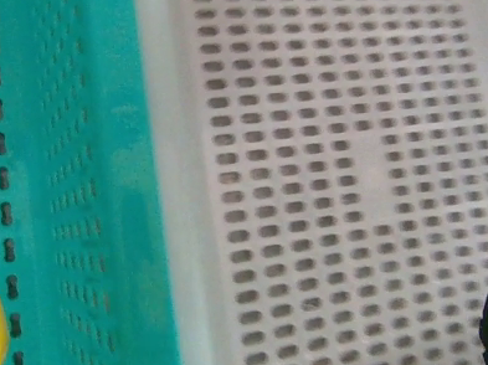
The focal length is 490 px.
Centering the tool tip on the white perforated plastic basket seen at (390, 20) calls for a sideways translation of 0.087 meters to the right.
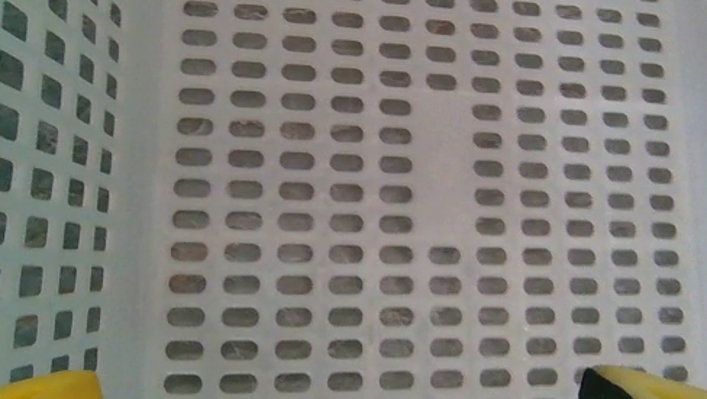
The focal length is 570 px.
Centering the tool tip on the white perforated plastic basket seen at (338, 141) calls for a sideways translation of 0.001 meters to the right.
